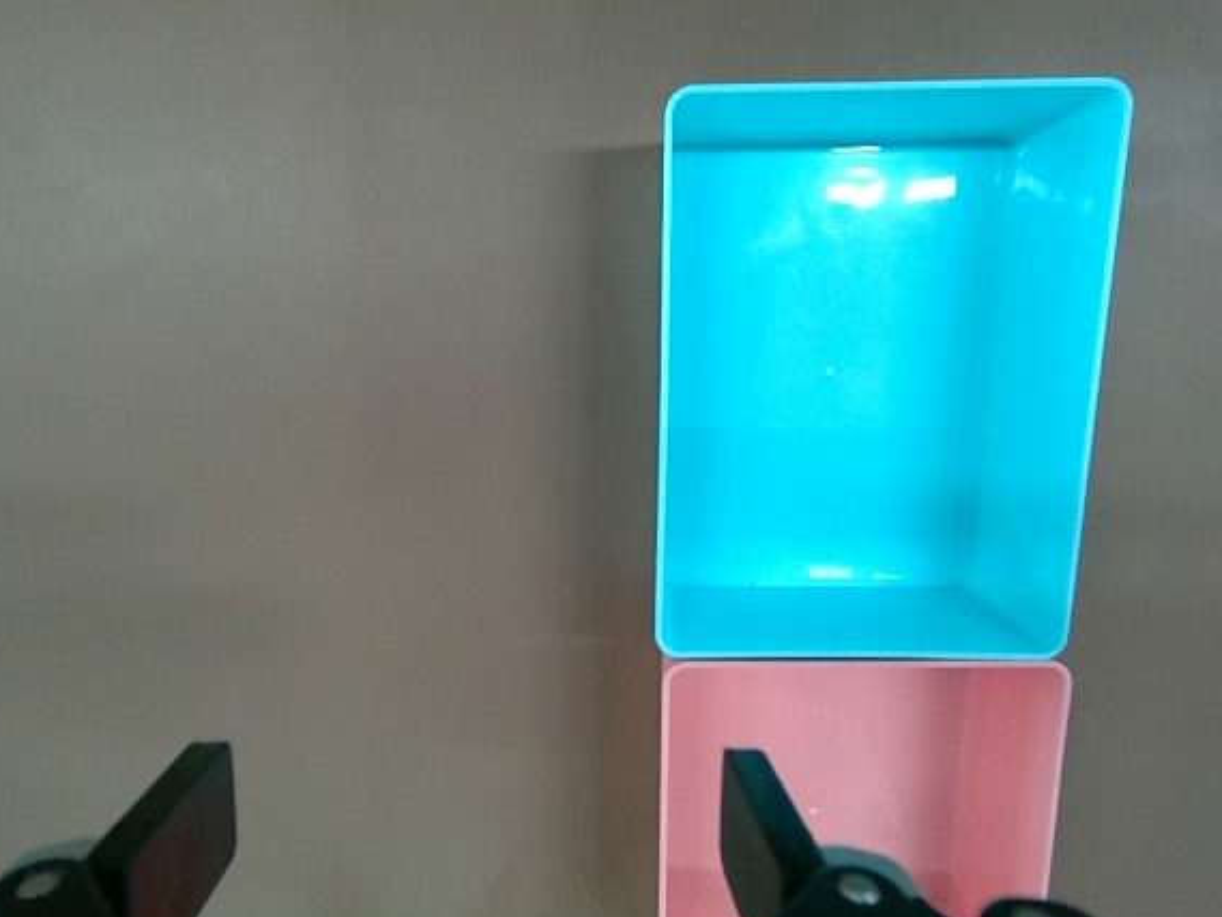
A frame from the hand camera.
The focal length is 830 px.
(1) I'm wondering whether the blue bin is less wide than 0.1 meters.
Solution: No.
